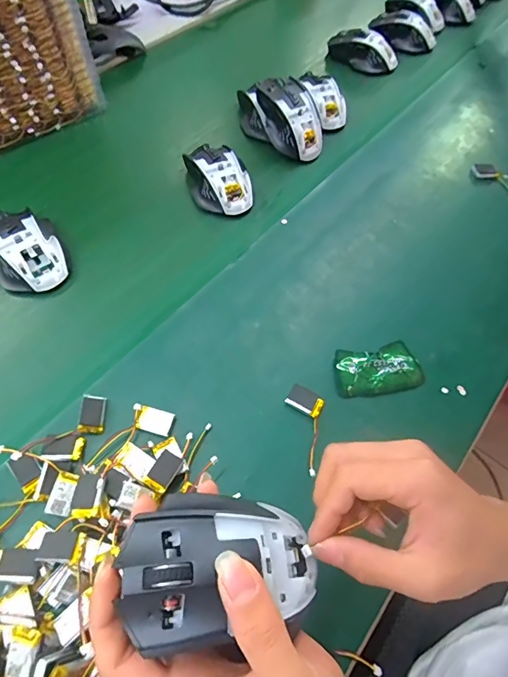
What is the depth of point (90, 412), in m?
0.36
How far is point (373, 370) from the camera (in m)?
0.40
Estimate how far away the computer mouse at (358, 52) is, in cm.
72.1
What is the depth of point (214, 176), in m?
0.51
